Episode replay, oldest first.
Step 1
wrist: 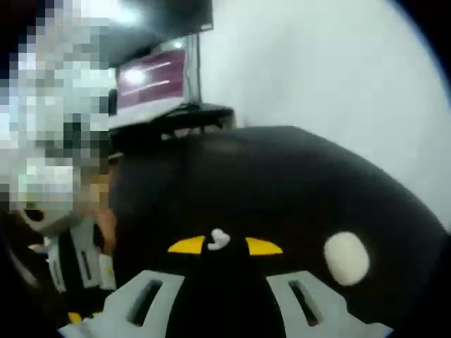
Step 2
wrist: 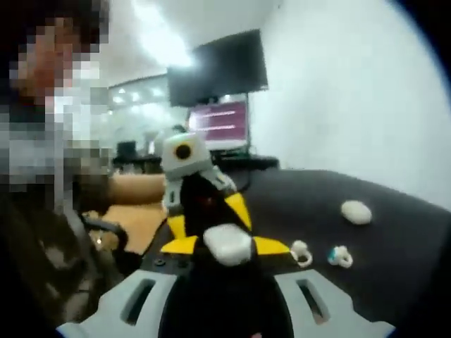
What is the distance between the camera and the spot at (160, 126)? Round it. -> Approximately 2.46 m.
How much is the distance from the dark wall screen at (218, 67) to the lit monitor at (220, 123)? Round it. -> Approximately 0.31 m.
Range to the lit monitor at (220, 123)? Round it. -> Approximately 0.75 m.
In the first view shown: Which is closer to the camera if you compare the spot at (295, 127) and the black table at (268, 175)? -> The black table at (268, 175).
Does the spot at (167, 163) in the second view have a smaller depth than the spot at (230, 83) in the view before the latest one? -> Yes.
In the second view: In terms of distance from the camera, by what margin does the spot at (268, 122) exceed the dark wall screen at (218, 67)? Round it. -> Approximately 0.77 m.
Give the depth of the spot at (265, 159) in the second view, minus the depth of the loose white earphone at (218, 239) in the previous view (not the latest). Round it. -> 1.20 m.
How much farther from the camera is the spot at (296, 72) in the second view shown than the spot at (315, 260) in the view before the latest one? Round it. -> 0.70 m.
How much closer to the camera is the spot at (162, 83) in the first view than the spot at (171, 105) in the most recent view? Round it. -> 0.41 m.
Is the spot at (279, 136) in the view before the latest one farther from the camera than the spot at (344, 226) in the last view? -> Yes.
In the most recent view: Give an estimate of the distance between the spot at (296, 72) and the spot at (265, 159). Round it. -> Approximately 0.81 m.
